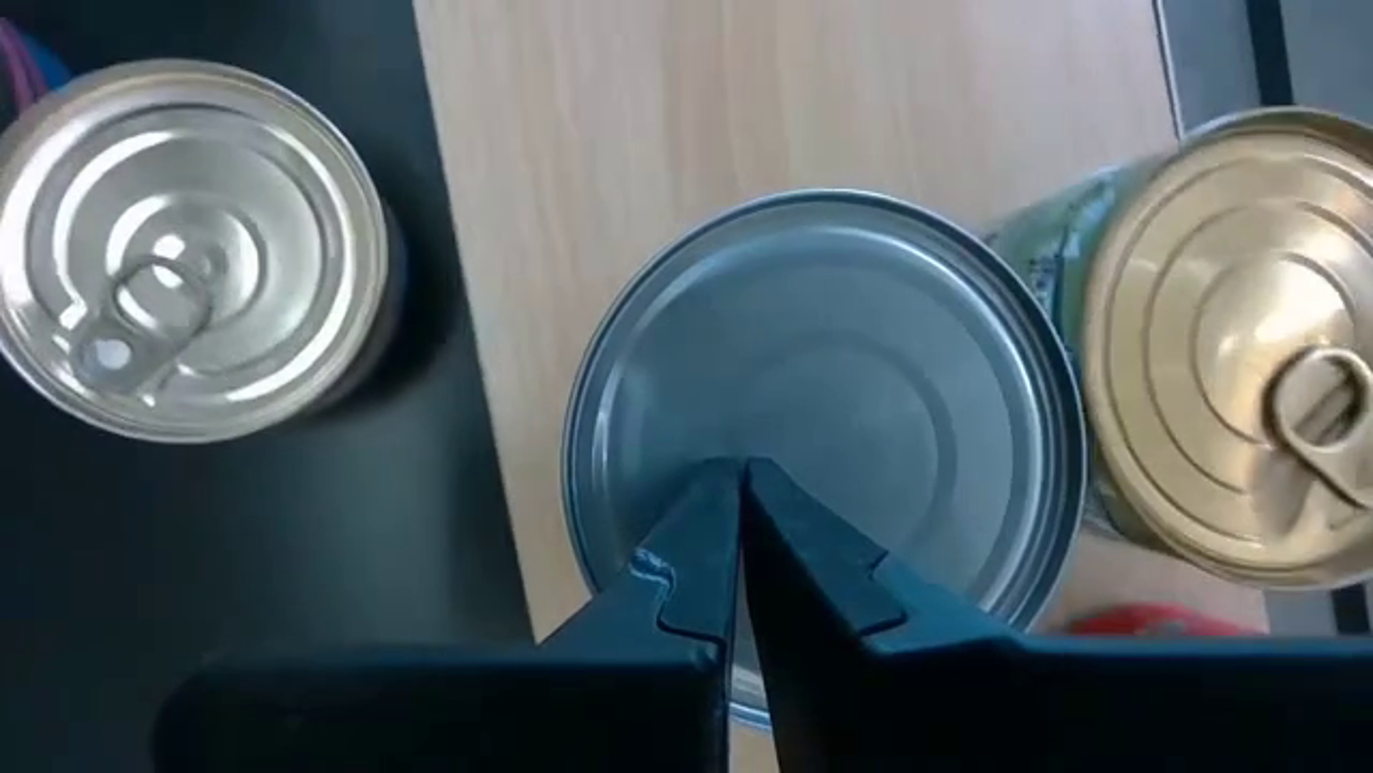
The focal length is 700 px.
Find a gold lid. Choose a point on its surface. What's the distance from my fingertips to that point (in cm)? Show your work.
Where the fingertips would meet: at (753, 507), depth ≈ 10.9 cm
Gold lid: at (1232, 269), depth ≈ 11.2 cm
Forward = object depth − fingertip depth = 11.2 − 10.9 = 0.3 cm
Right of the fingertips ≈ 7.9 cm
Down from the fingertips ≈ -3.8 cm
Total distance = √(forward² + right² + down²) = √(0.3² + 7.9² + (-3.8)²) = 8.8 cm
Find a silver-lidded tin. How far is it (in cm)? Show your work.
Position in the image: (198, 278)
Edge pixels: (197, 63), (197, 441)
Apparent span = 441 − 63 = 378 px
Physical span ≈ 8.1 cm
Distance from the camera = focal length × physical span / apparent span = 700 × 8.1 / 378 = 15.0 cm
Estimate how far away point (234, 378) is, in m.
0.148
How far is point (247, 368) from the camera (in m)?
0.148
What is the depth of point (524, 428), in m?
0.159
